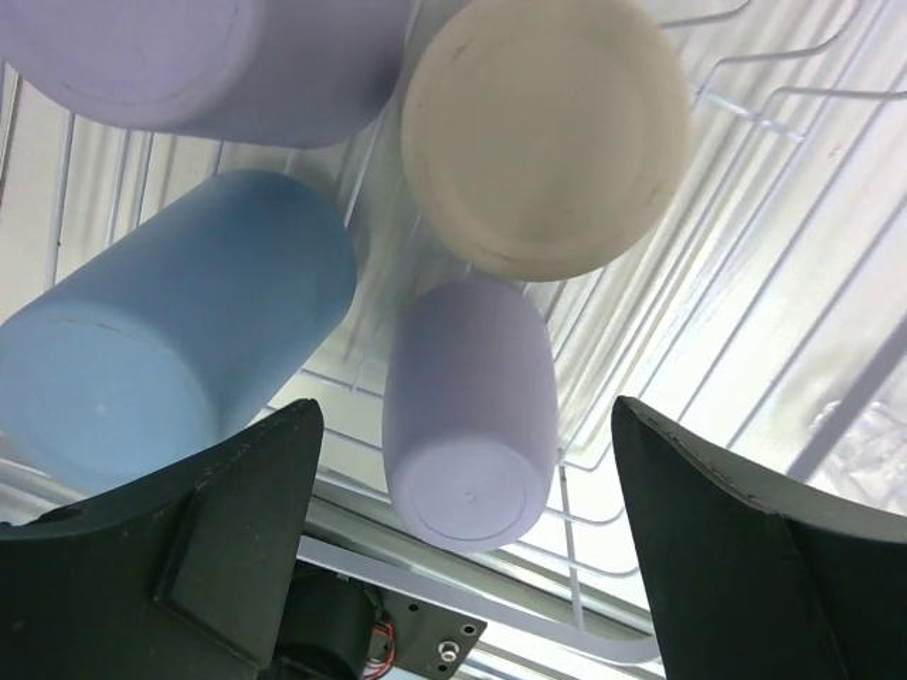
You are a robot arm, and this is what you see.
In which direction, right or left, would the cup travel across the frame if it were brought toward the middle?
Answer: right
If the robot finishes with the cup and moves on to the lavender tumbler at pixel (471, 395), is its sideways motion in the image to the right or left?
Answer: right
